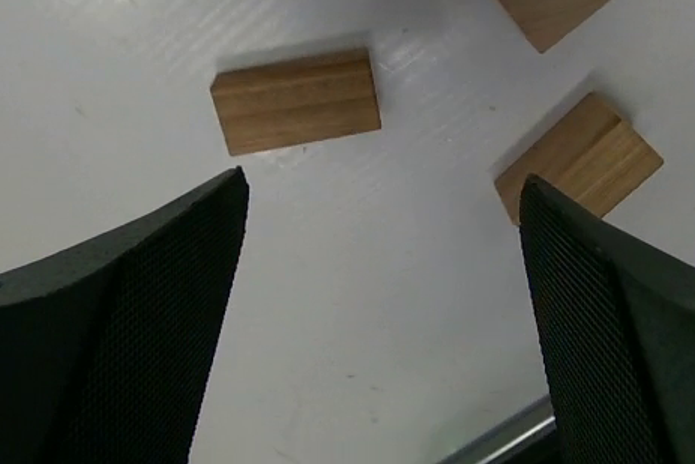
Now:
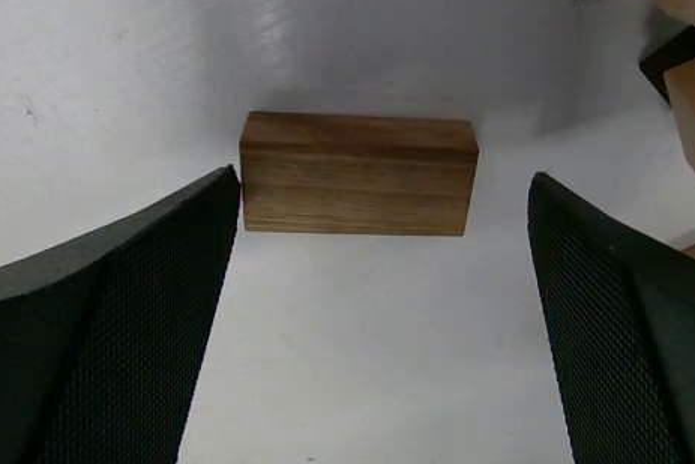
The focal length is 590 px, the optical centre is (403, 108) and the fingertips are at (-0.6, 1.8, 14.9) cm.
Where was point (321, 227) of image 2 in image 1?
[282, 141]
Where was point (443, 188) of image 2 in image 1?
[354, 92]
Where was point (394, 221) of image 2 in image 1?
[330, 125]
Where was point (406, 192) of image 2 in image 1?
[330, 101]
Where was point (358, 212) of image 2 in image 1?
[303, 124]
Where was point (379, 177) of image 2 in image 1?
[309, 93]
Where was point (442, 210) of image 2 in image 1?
[360, 110]
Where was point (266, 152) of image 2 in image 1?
[228, 88]
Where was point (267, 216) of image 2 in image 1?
[243, 141]
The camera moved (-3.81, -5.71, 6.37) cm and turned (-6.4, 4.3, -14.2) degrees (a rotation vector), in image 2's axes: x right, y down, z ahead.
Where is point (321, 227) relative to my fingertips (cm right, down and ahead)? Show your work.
Match in image 1: (282, 141)
Lens distortion: small
Corrected for the turn = (282, 141) rotated by (6.4, -4.3, 14.2) degrees = (239, 39)
Shift in y = 39 - 227 = -188 px
Pixels from centre = 39 - 108 = -69 px
Depth = (focal length * move down - pixels from centre * move ahead) / shift = (590 * (-5.71) - (-69) * 6.37) / (-188) = (-3368.9 - (-439.53)) / (-188) = -2929.37 / (-188) = 15.6 cm
Right of the camera = (x - centre x) * depth / focal length = (321 - 403) * 15.6 / 590 = -2.2 cm
Down from the camera = (y - centre y) * depth / focal length = (227 - 108) * 15.6 / 590 = 3.1 cm
From the fingertips = (right, down, depth) - fingertips = (-2.2, 3.1, 15.6) - (-0.6, 1.8, 14.9) = (-1.6, 1.3, 0.7) cm
Between the fingers? maybe
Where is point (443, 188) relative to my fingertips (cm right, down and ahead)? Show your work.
Match in image 1: (354, 92)
Lens distortion: small
Corrected for the turn = (354, 92) rotated by (6.4, -4.3, 14.2) degrees = (322, 8)
Shift in y = 8 - 188 = -180 px
Pixels from centre = 8 - 108 = -100 px
Depth = (focal length * move down - pixels from centre * move ahead) / shift = (590 * (-5.71) - (-100) * 6.37) / (-180) = (-3368.9 - (-637)) / (-180) = -2731.9 / (-180) = 15.2 cm
Right of the camera = (x - centre x) * depth / focal length = (443 - 403) * 15.2 / 590 = 1.0 cm
Down from the camera = (y - centre y) * depth / focal length = (188 - 108) * 15.2 / 590 = 2.1 cm
From the fingertips = (right, down, depth) - fingertips = (1.0, 2.1, 15.2) - (-0.6, 1.8, 14.9) = (1.6, 0.3, 0.3) cm
Between the fingers? yes
